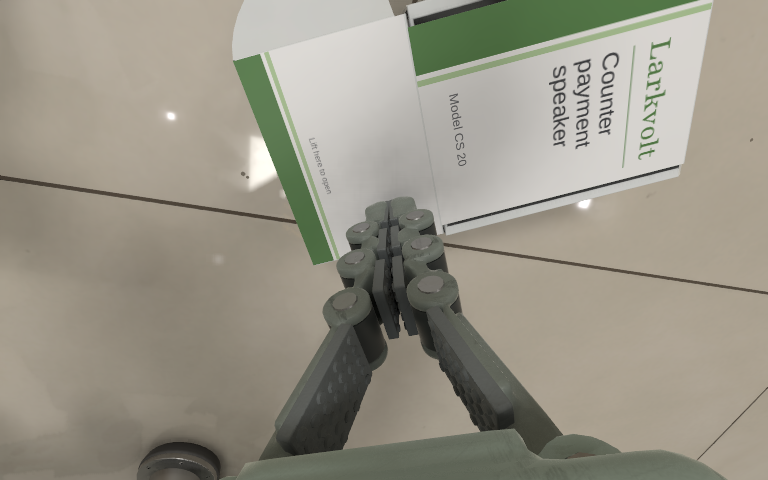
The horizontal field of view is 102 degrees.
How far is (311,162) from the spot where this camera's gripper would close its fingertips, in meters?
0.067

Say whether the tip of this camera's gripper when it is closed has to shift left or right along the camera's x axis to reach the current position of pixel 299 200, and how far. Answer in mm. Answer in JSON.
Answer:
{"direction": "left", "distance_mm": 55}

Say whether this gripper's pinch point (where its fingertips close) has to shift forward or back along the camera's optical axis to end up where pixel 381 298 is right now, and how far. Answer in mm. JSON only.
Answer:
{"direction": "back", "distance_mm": 51}

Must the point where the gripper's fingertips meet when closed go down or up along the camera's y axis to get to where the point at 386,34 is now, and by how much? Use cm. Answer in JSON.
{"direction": "up", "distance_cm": 9.7}

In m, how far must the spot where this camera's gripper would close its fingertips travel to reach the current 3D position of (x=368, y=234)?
0.022

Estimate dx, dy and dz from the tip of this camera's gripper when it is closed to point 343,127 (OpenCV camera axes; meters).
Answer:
(-0.027, -0.058, 0.020)

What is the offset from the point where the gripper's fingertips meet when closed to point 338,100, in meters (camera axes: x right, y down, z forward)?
(-0.029, -0.070, 0.014)

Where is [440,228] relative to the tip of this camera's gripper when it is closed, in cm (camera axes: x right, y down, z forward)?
(3.1, -0.5, 5.0)

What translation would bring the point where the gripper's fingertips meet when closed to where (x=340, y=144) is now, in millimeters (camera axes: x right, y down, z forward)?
(-29, -50, 24)

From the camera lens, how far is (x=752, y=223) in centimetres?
32.5

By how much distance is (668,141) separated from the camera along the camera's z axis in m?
0.187

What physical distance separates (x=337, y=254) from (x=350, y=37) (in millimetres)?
119

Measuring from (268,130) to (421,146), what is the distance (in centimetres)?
8.3

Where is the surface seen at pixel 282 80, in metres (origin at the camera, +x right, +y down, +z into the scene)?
(-0.051, -0.080, 0.158)

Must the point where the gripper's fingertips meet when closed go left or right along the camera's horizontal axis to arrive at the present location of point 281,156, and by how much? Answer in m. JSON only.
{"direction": "left", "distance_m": 0.062}

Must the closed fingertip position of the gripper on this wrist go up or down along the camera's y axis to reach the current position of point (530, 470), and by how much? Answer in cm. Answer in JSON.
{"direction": "down", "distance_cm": 3.0}

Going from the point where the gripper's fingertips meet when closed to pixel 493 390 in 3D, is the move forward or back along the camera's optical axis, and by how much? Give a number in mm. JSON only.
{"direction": "back", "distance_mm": 89}

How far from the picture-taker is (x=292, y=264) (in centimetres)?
30.0

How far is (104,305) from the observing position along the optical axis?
0.992 feet
